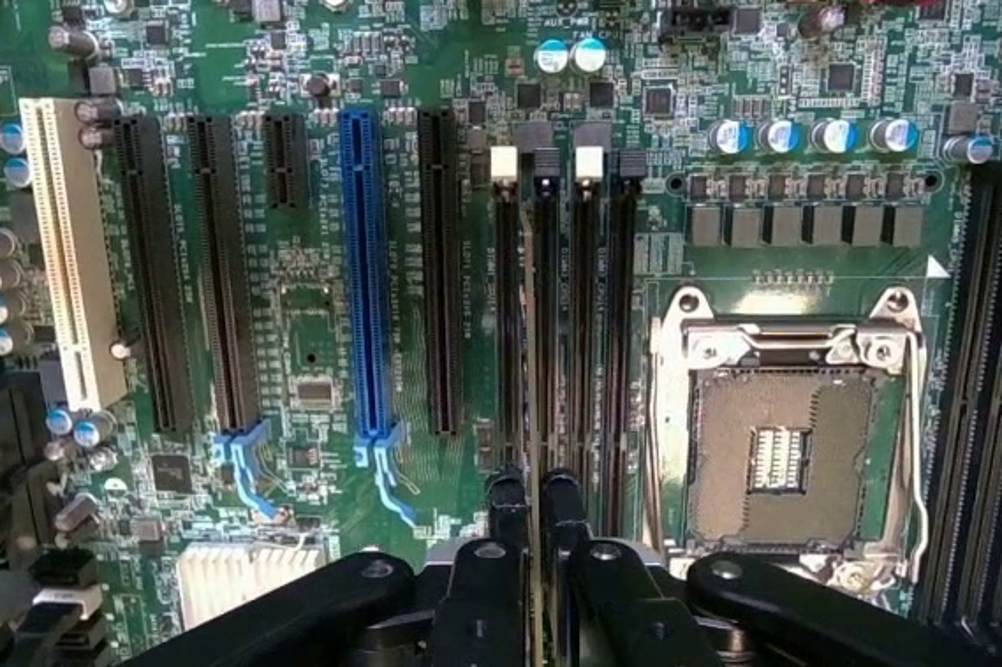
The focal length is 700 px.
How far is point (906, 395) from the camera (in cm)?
19.3
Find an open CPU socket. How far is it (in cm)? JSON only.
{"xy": [782, 456], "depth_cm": 19.9}
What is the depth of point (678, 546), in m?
0.206
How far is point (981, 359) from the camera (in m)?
0.188
